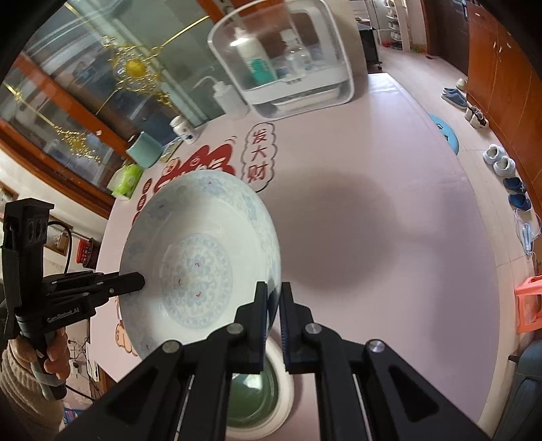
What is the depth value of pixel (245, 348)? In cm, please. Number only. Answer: 6.9
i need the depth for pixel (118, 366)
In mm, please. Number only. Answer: 392
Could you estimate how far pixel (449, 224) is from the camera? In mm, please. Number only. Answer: 231
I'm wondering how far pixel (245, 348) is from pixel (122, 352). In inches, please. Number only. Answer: 23.9
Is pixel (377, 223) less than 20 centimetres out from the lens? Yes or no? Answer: no
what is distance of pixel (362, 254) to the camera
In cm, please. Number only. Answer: 27.8
